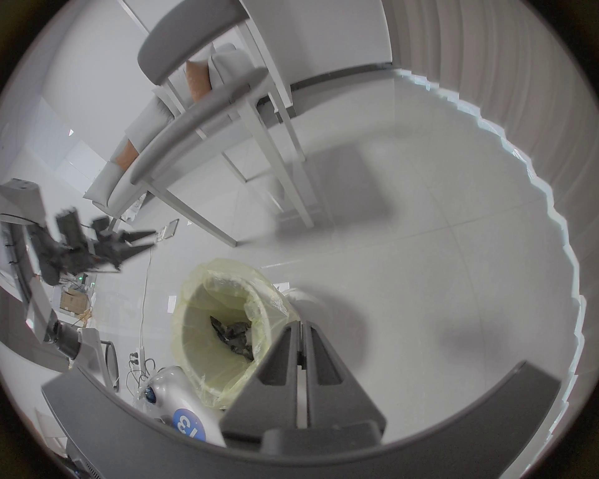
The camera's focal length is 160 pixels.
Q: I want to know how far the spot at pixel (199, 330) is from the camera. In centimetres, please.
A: Close to 29.2 centimetres.
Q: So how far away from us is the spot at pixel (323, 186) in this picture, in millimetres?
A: 610 millimetres.
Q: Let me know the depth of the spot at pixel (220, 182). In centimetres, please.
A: The spot at pixel (220, 182) sits about 92.0 centimetres away.
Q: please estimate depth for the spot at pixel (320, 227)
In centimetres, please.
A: The spot at pixel (320, 227) sits about 53.8 centimetres away.
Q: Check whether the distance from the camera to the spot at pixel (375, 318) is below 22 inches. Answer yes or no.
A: Yes.
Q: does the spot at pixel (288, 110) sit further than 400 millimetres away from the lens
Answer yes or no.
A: Yes.
